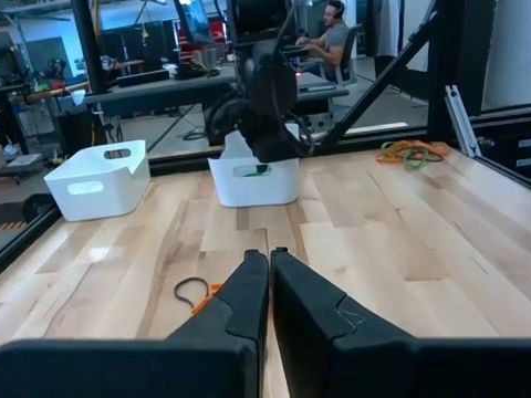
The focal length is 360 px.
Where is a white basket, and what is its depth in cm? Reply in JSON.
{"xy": [96, 184], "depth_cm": 56.9}
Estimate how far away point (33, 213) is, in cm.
65.1
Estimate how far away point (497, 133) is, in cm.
70.7
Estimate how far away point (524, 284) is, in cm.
32.5
